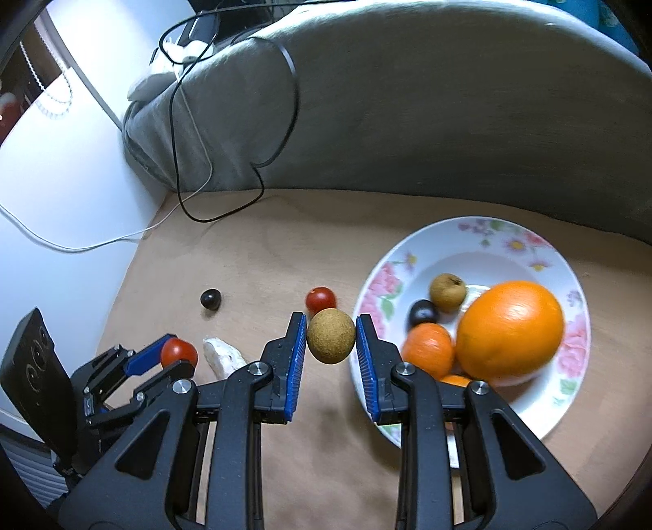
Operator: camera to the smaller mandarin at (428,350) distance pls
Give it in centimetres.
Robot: 13.1 cm
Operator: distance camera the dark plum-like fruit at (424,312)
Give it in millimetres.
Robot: 162 mm
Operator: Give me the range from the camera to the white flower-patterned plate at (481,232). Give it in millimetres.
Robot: 170 mm
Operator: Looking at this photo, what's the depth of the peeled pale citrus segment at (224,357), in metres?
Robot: 0.193 m
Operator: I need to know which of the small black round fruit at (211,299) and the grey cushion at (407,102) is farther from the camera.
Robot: the small black round fruit
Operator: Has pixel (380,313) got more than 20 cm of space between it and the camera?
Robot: no
